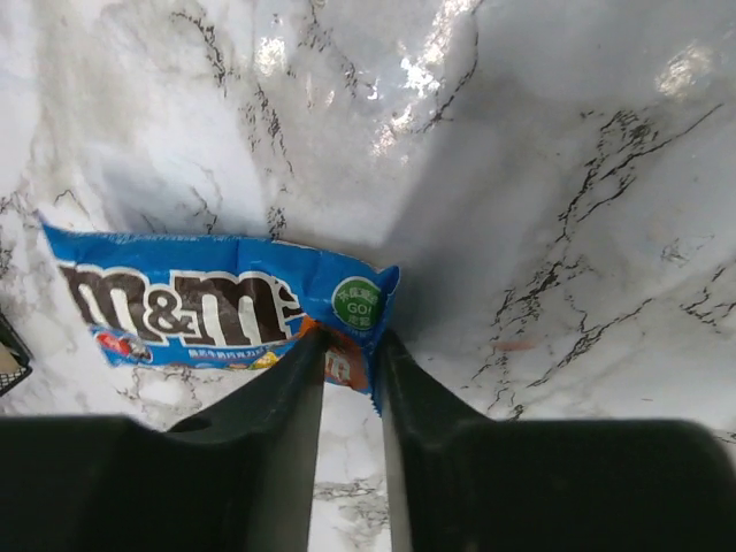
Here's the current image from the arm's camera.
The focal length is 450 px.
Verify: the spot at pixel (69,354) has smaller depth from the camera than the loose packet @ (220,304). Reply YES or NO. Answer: NO
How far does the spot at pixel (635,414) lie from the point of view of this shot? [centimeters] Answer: Roughly 13.2 cm.
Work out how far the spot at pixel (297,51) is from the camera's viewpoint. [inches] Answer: About 4.1 in from the camera.
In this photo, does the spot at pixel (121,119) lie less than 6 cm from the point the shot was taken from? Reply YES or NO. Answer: NO
